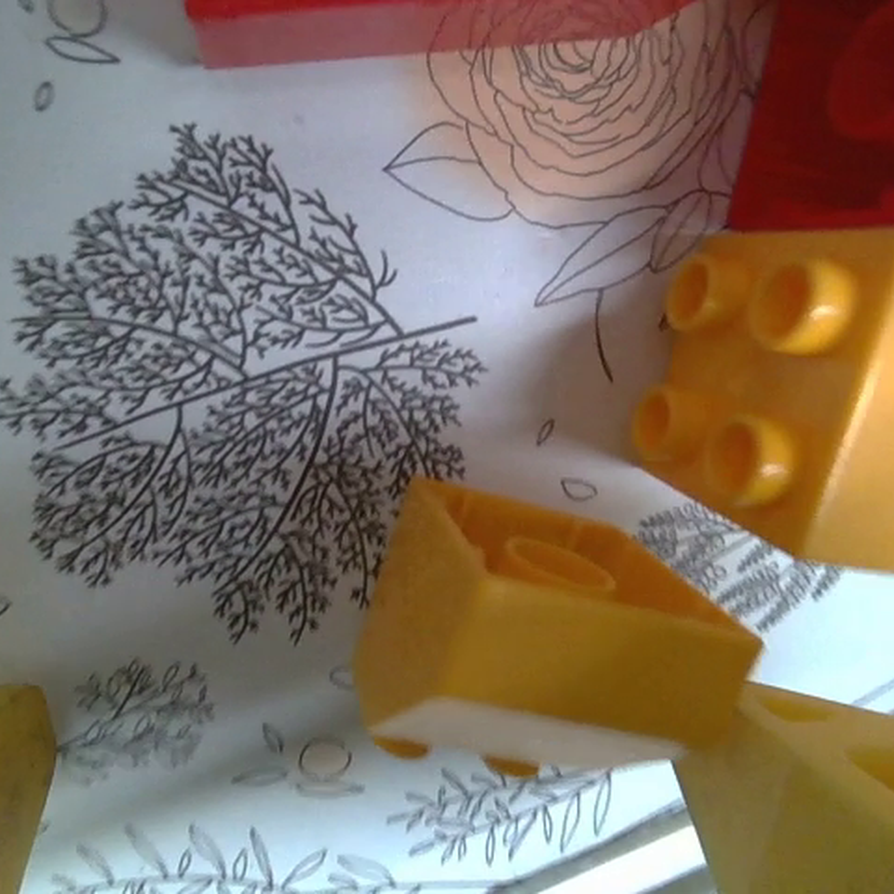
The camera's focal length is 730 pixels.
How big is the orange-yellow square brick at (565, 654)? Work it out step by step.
Physical size ≈ 4.2 cm
Edges: (374, 604), (732, 699)
Apparent size = √((732 - 374)² + (699 - 604)²) = 370 px
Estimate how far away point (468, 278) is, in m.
0.089
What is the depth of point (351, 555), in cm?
9.7
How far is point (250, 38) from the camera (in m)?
0.067
